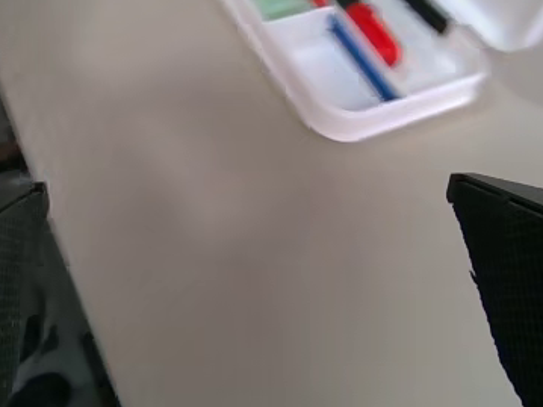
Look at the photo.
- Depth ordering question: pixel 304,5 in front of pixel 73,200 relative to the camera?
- no
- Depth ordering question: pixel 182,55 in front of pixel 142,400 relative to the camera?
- no
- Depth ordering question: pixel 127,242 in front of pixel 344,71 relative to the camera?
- yes
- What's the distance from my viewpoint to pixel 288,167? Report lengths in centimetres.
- That's 24.1 cm.
